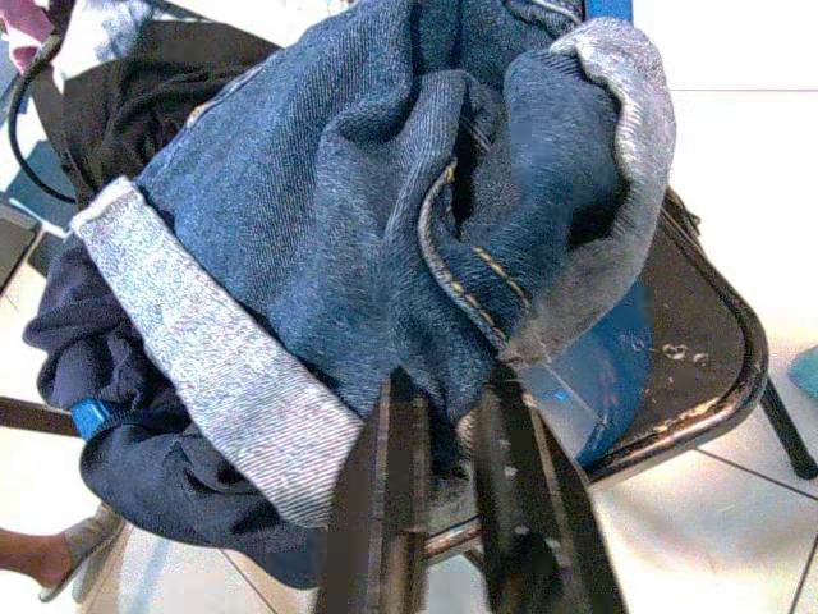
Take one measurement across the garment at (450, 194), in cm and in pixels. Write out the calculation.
Actual size ≈ 14.7 cm
Edge pixels: (175, 383), (656, 54)
Size in pixels = √((656 − 175)² + (383 − 54)²) = 583 px
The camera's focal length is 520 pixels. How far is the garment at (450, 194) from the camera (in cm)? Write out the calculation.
Distance from the camera = focal length × actual size / size in pixels = 520 × 14.7 / 583 = 13.1 cm
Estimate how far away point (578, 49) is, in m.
0.117
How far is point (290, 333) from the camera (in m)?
0.126
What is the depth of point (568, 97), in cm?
10.9
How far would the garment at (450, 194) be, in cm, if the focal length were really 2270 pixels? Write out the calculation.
Distance from the camera = focal length × actual size / size in pixels = 2270 × 14.7 / 583 = 57.2 cm
